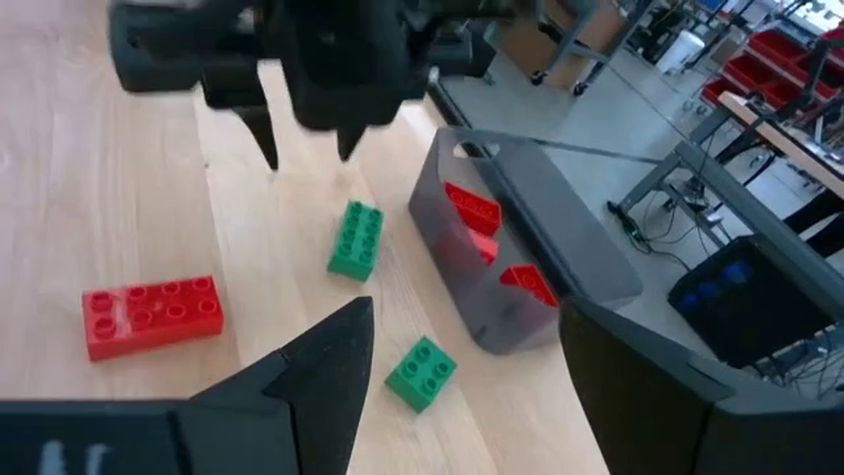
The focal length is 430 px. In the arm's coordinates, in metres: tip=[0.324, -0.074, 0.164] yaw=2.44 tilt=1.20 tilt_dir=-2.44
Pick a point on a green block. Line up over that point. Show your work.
Green block: pixel (417, 380)
Spot straight below the gripper: below the picture
Gap right in the picture ~ 0.051 m
Gap up in the picture ~ 0.069 m
Picture right, in the arm's axes = (cos(yaw), sin(yaw)) = (cos(2.44), sin(2.44)) = (-0.764, 0.645)
Picture up, in the arm's axes = (-sin(yaw), cos(yaw)) = (-0.645, -0.764)
Move = gap right * picture right + gap up * picture up = 0.051 * (-0.764, 0.645) + 0.069 * (-0.645, -0.764) = (-0.083, -0.020) m
Target = tip + move = (0.324, -0.074) + (-0.083, -0.020) = (0.241, -0.094) m
Length of the move = sqrt((-0.083)**2 + (-0.020)**2) = 0.085 m
Lined up already (within 0.02 m)? 0.085 >= 0.02, so no
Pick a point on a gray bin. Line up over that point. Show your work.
Gray bin: pixel (551, 236)
Spot straight below the gripper: below the picture
Gap right in the picture ~ 0.187 m
Gap up in the picture ~ 0.244 m
Picture right, in the arm's axes = (cos(yaw), sin(yaw)) = (cos(2.44), sin(2.44)) = (-0.764, 0.645)
Picture up, in the arm's axes = (-sin(yaw), cos(yaw)) = (-0.645, -0.764)
Move = gap right * picture right + gap up * picture up = 0.187 * (-0.764, 0.645) + 0.244 * (-0.645, -0.764) = (-0.300, -0.066) m
Target = tip + move = (0.324, -0.074) + (-0.300, -0.066) = (0.024, -0.140) m
Length of the move = sqrt((-0.300)**2 + (-0.066)**2) = 0.307 m
Lined up already (within 0.02 m)? 0.307 >= 0.02, so no
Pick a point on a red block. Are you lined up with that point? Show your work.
Red block: pixel (141, 317)
Spot straight below the gripper: below the picture
Gap right in the picture ~ -0.110 m
Gap up in the picture ~ 0.068 m
Picture right, in the arm's axes = (cos(yaw), sin(yaw)) = (cos(2.44), sin(2.44)) = (-0.764, 0.645)
Picture up, in the arm's axes = (-sin(yaw), cos(yaw)) = (-0.645, -0.764)
Move = gap right * picture right + gap up * picture up = -0.110 * (-0.764, 0.645) + 0.068 * (-0.645, -0.764) = (0.040, -0.123) m
Target = tip + move = (0.324, -0.074) + (0.040, -0.123) = (0.364, -0.197) m
Length of the move = sqrt(0.040**2 + (-0.123)**2) = 0.129 m
Lined up (within 0.02 m)? 0.129 >= 0.02, so no
